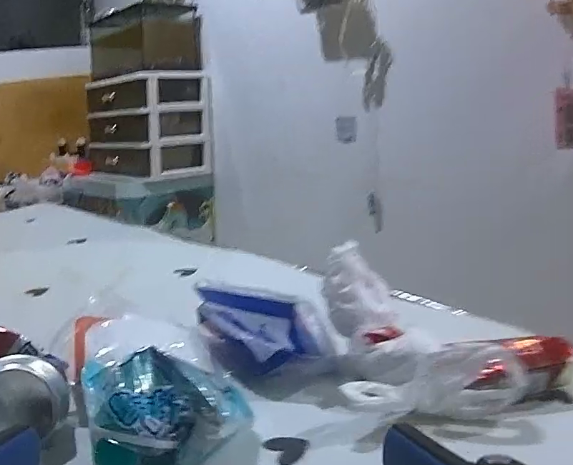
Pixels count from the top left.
The carton near (262, 331) lies at roughly three hundred fifty-seven millimetres from the camera.
Measured point to point, the carton near (262, 331) and the red can near (519, 366) are one hundred seventy-one millimetres apart.
Pixel (282, 289) sits deeper in the scene than the teal wrapper near (154, 409), by two hundred ninety-nine millimetres.
